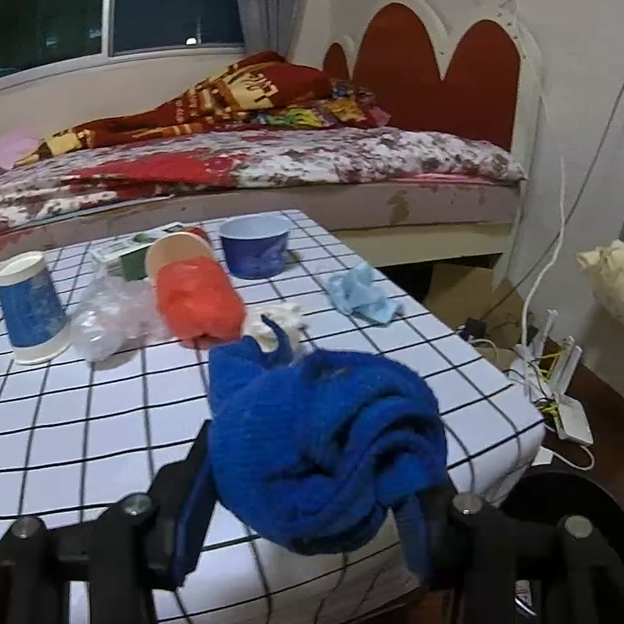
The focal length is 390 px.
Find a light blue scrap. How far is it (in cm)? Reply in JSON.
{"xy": [363, 297], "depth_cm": 32.3}
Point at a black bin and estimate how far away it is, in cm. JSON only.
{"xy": [568, 499], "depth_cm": 41.8}
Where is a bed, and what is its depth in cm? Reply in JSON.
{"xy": [247, 167], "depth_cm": 65.6}
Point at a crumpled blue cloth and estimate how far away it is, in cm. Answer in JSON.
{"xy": [325, 441], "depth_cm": 7.7}
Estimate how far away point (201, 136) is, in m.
1.093
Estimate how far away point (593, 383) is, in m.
0.820
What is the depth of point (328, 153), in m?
0.731
